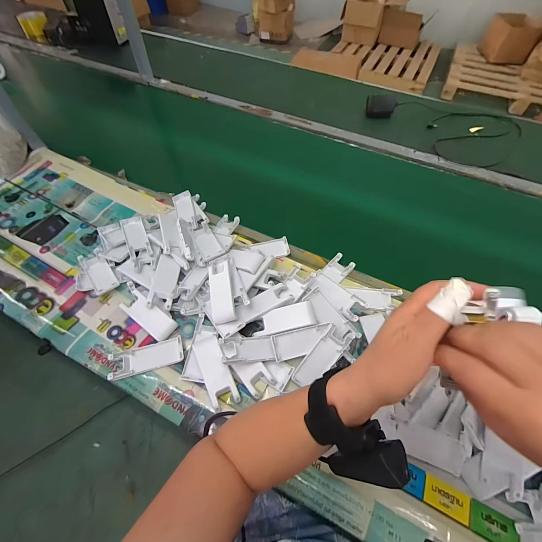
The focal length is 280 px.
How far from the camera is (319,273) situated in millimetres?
497

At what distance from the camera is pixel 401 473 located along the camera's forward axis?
23.0 centimetres

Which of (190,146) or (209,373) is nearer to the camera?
(209,373)

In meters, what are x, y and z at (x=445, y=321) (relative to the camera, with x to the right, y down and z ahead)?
(0.128, 0.037, 0.205)

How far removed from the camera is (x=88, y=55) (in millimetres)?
1045

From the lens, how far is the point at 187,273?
19.69 inches

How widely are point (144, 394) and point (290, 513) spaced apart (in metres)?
0.294

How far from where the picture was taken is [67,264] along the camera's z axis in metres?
0.526

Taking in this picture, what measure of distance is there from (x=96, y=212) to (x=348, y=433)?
635 millimetres

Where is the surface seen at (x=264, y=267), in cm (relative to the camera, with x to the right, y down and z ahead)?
(-1.1, -0.6, 48.6)

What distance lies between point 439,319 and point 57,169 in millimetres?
846

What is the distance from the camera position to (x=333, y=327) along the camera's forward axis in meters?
0.412

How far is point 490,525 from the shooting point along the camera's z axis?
0.324 m

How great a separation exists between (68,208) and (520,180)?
1046 mm

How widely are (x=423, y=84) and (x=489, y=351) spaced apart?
2.774m

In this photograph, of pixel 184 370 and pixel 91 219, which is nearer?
pixel 184 370

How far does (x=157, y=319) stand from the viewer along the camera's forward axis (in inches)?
17.87

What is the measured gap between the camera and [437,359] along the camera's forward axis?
0.214m

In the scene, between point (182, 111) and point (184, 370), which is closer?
point (184, 370)

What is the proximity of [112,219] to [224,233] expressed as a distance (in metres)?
0.256

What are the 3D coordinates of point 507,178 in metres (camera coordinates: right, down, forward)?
(0.574, -0.224, 0.678)

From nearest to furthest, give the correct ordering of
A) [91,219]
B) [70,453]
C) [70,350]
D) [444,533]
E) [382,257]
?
[444,533] < [70,350] < [91,219] < [382,257] < [70,453]

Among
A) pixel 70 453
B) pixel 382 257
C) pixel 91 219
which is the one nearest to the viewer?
pixel 91 219
